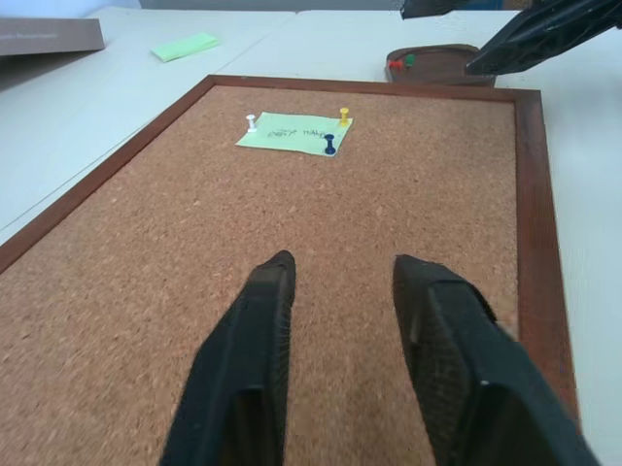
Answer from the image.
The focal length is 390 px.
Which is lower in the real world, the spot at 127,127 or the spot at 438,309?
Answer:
The spot at 127,127
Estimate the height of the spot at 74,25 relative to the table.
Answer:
1.5 inches
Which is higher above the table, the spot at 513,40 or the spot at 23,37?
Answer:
The spot at 513,40
